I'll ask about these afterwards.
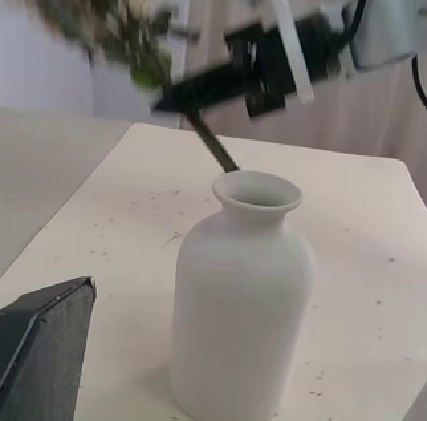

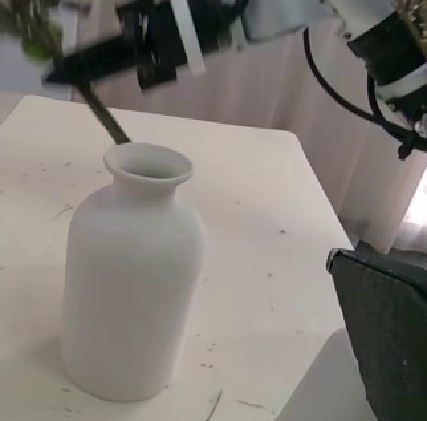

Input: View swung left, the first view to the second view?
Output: no
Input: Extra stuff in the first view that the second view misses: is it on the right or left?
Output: left
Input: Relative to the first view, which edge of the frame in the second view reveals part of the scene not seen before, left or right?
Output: right
